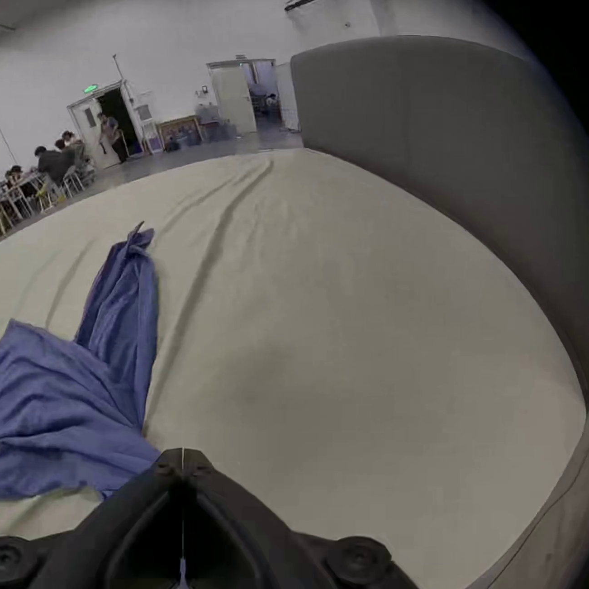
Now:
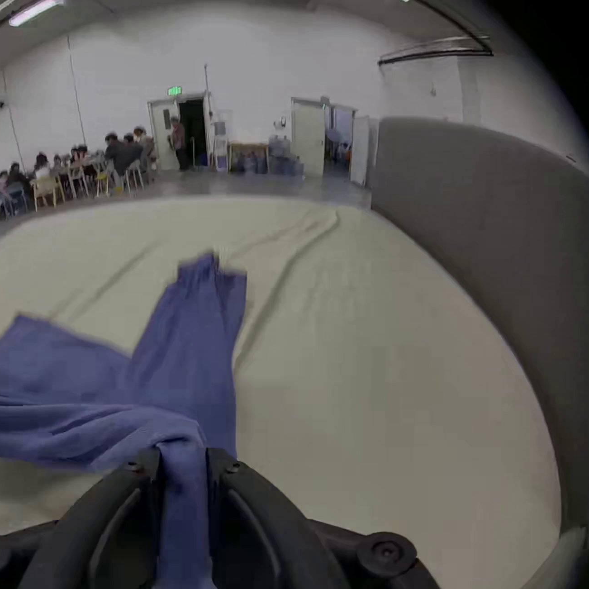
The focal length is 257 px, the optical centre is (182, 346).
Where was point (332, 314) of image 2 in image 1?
[275, 246]
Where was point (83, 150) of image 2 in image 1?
[17, 171]
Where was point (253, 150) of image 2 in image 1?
[182, 124]
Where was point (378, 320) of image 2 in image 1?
[323, 240]
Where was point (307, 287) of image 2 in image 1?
[247, 230]
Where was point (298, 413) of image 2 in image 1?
[258, 341]
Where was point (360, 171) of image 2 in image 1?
[292, 116]
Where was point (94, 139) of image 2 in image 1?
[25, 157]
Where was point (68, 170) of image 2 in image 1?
[8, 195]
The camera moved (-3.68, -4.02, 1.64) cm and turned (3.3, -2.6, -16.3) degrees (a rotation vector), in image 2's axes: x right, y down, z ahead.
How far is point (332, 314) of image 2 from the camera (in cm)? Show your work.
In image 1: (275, 246)
Lens distortion: too large to triangulate
Estimated depth ≈ 39.1 cm
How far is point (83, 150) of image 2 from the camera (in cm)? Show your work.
In image 1: (17, 171)
Lens distortion: too large to triangulate
Estimated depth ≈ 464.2 cm
